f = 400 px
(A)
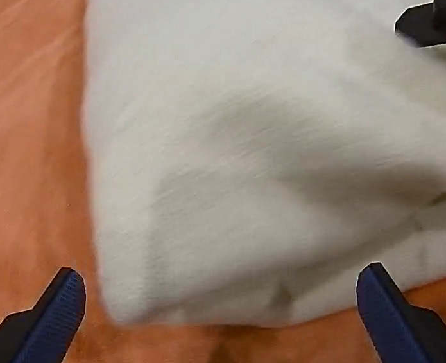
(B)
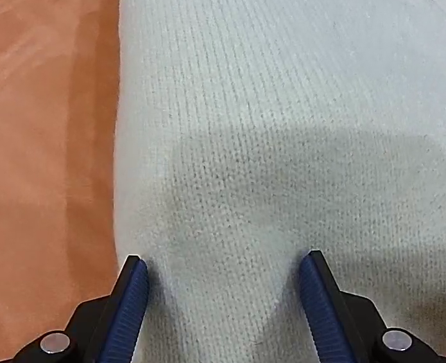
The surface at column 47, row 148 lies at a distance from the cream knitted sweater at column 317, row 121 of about sixteen centimetres.
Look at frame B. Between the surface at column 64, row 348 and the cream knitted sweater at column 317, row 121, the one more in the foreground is the surface at column 64, row 348.
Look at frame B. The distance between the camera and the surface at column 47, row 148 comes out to twenty-one centimetres.
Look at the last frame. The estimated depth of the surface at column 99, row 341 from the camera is eight centimetres.
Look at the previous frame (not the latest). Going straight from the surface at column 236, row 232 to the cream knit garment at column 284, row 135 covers four centimetres.
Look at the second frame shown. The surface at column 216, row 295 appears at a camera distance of eleven centimetres.
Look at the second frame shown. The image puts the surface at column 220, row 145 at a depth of twelve centimetres.
